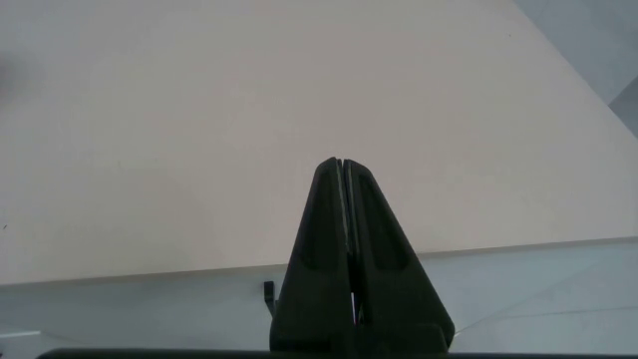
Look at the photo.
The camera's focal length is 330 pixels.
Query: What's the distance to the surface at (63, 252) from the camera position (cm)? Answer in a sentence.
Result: Along the camera's viewing axis, the surface at (63, 252) is 30.3 centimetres out.
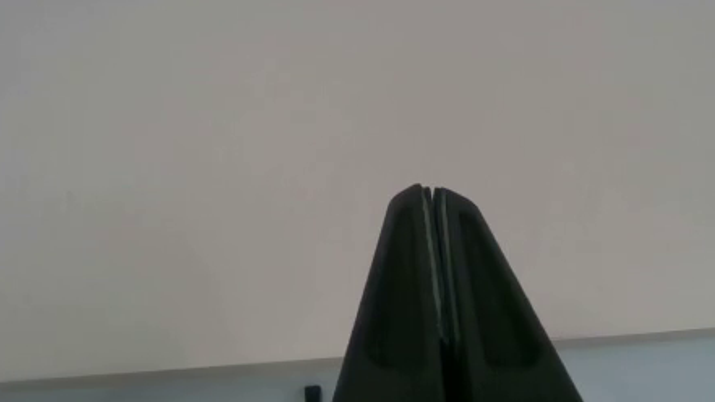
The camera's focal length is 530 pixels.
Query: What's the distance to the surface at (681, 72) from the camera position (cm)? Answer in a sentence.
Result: Along the camera's viewing axis, the surface at (681, 72) is 42.6 centimetres out.
